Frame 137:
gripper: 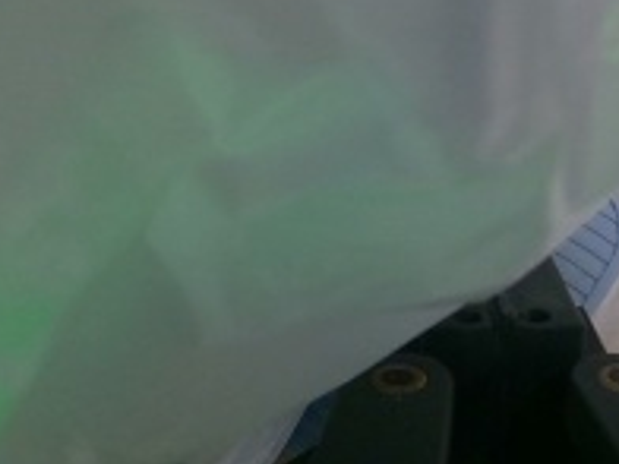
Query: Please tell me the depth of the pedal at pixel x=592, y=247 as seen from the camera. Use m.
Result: Roughly 0.104 m from the viewpoint.
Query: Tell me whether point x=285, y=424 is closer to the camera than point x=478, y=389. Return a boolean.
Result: false
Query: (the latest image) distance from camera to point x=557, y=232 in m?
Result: Point x=557, y=232 sits about 0.099 m away.
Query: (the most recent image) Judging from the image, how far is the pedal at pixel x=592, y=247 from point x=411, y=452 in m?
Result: Close to 0.059 m.
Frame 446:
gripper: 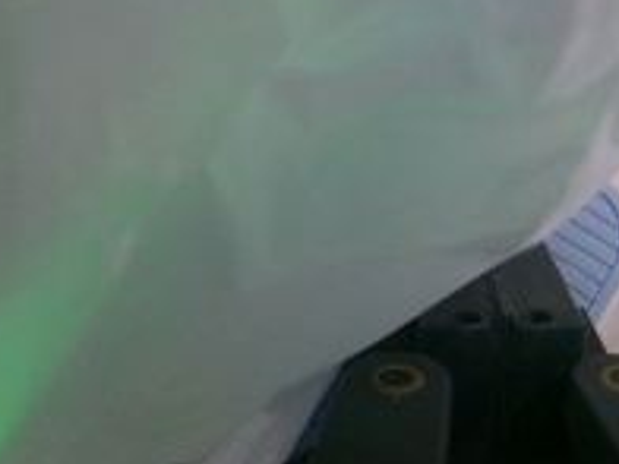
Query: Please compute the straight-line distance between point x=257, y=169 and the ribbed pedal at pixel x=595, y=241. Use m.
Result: Somewhere around 0.065 m.
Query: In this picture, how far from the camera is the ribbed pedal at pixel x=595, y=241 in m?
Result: Close to 0.111 m.
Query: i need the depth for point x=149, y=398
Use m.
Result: The depth is 0.125 m.
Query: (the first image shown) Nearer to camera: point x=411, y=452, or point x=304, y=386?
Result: Point x=411, y=452 is closer to the camera.
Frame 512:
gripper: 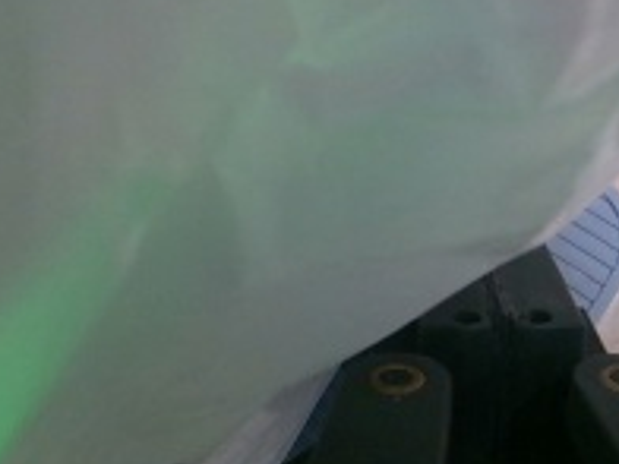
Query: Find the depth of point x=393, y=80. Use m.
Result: Roughly 0.134 m from the viewpoint.
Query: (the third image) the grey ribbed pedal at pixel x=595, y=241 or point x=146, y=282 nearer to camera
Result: Looks like the grey ribbed pedal at pixel x=595, y=241.
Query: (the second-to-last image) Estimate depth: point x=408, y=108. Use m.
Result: The depth is 0.130 m.
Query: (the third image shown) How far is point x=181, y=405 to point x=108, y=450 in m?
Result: Just about 0.015 m.
